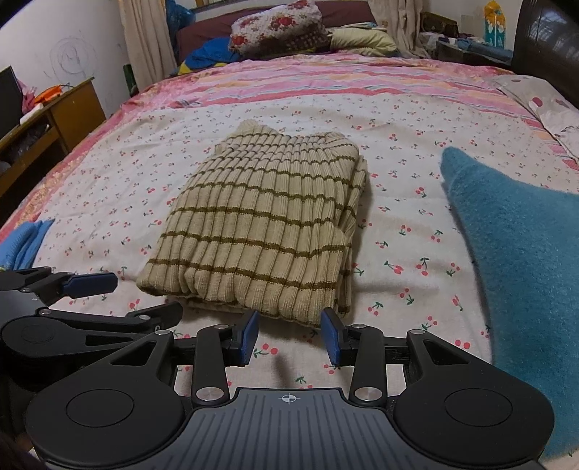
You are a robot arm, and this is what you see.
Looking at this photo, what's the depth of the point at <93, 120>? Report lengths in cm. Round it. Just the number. 110
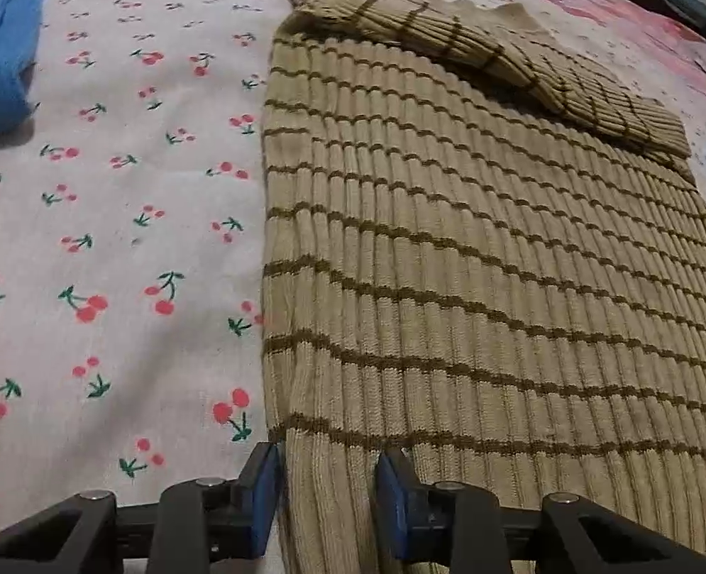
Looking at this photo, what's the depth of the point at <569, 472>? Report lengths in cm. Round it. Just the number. 18
